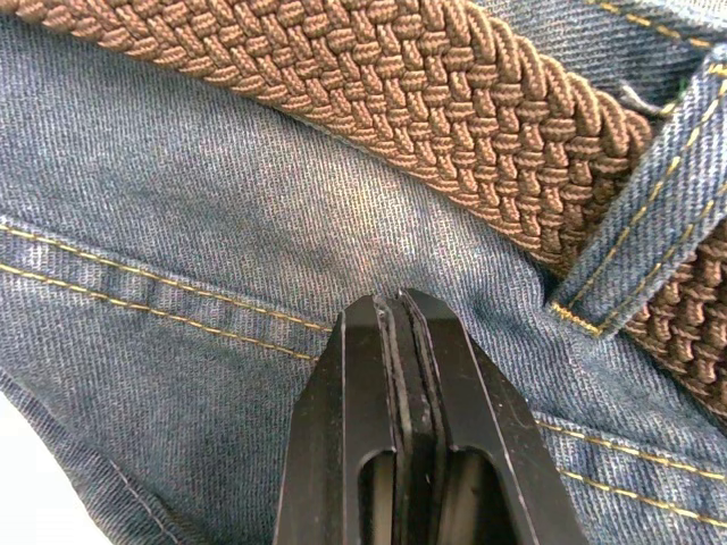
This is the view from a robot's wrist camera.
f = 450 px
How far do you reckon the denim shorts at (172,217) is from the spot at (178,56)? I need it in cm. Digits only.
3.4

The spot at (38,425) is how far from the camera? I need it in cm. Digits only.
9.3

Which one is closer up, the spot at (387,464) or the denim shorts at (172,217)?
spot at (387,464)

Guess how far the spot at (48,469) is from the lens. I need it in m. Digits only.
0.091

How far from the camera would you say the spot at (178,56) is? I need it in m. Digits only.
0.089

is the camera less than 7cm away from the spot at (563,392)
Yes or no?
no

